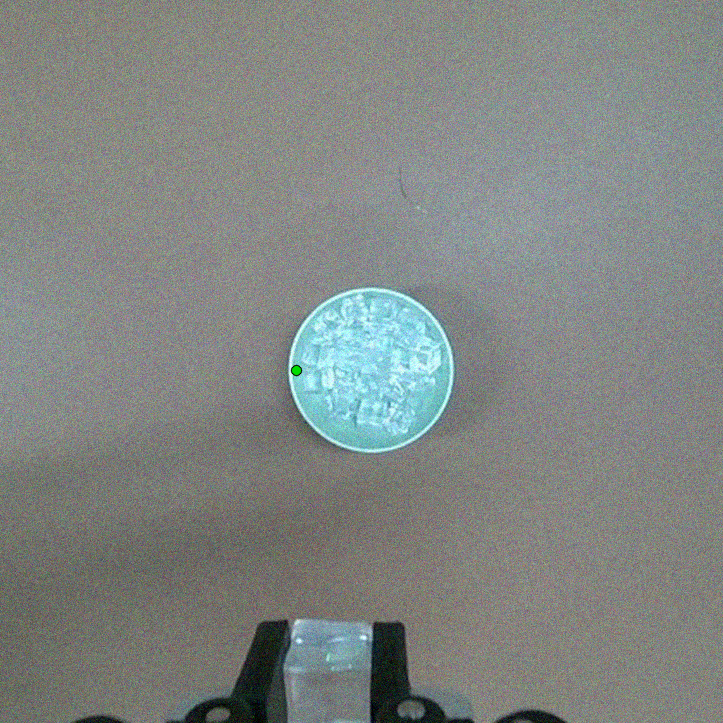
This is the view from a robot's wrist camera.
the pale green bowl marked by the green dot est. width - 0.135 m.
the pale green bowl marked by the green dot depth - 0.550 m.
